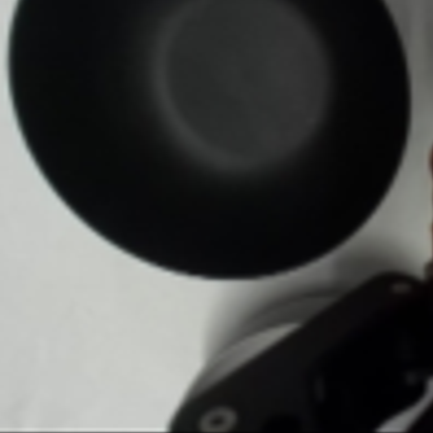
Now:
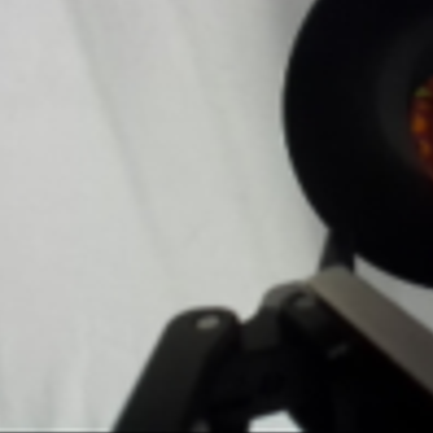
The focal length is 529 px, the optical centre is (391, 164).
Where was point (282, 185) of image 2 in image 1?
hidden
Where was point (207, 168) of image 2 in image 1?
out of view
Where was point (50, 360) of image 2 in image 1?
out of view
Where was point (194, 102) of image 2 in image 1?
out of view
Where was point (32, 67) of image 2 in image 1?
out of view
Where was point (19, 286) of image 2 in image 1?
out of view
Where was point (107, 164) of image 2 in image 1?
out of view
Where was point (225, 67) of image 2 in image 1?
out of view
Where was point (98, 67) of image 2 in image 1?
out of view
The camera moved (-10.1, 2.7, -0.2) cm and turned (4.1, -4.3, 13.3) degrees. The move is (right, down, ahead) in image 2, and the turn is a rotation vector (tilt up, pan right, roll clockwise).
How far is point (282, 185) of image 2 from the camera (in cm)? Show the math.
Same point in image 1: hidden, so can't triangulate
Depth by eye ≈ 31.2 cm
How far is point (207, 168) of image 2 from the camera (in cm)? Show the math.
Same point in image 1: out of view, so can't triangulate
Depth by eye ≈ 31.1 cm
